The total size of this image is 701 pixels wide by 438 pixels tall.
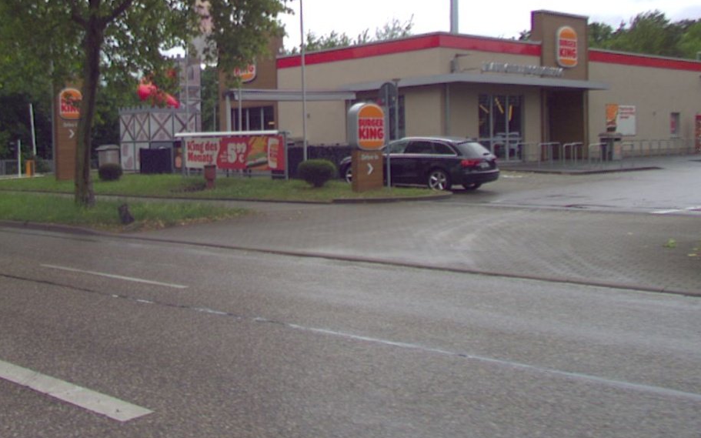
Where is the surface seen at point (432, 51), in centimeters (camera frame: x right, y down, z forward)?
(311, -638, 3089)

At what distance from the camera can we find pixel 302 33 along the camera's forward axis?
22.4 metres

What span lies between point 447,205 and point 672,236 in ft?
20.0

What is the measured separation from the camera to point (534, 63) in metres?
35.6

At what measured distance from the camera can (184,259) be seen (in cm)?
1162

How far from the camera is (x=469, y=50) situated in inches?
1262

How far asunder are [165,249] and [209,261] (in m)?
1.82

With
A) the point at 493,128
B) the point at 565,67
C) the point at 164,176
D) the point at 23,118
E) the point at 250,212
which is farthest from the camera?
the point at 23,118

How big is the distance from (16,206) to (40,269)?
1025 centimetres

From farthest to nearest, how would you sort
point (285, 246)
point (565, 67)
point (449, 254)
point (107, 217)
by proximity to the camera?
point (565, 67)
point (107, 217)
point (285, 246)
point (449, 254)

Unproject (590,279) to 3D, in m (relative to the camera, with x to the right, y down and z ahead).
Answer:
(2.78, 0.66, 10.00)

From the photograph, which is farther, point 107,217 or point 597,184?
point 597,184

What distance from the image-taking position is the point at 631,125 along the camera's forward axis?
4237cm

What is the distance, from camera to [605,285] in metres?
9.72

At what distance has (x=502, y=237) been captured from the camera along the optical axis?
1355 centimetres

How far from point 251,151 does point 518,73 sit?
44.1 ft

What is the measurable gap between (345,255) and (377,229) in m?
2.90

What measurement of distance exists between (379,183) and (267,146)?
4096 millimetres

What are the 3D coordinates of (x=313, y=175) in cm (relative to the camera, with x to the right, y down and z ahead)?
(-102, -113, 2110)

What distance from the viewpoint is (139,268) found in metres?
10.5

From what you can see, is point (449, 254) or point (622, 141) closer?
point (449, 254)

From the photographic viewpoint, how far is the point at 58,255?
39.2ft

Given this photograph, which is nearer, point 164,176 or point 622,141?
point 164,176
